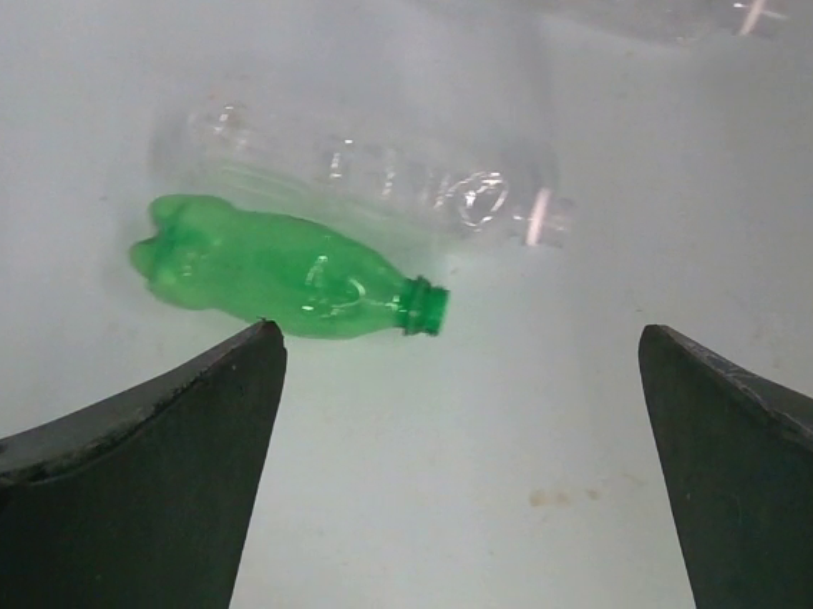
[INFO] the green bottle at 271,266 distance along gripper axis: 11.4 cm
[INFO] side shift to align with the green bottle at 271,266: left 9.4 cm
